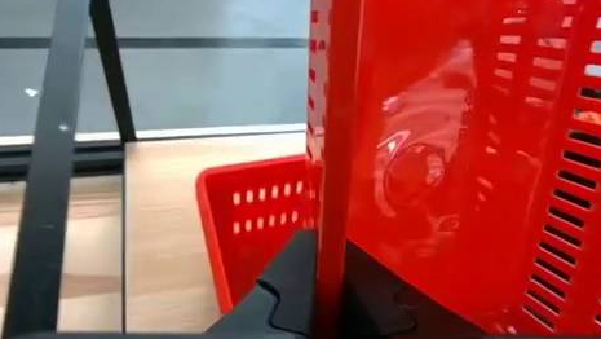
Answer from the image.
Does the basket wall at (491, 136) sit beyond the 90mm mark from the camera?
Yep.
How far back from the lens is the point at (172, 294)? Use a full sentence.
The distance between the camera and the point at (172, 294) comes out to 240mm.
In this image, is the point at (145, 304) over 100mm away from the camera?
Yep.
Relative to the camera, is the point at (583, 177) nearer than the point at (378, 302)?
Nope.
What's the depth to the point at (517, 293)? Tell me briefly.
The point at (517, 293) appears at a camera distance of 239mm.
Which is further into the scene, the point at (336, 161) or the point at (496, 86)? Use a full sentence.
Comparing the point at (336, 161) with the point at (496, 86), the object at greater depth is the point at (496, 86).
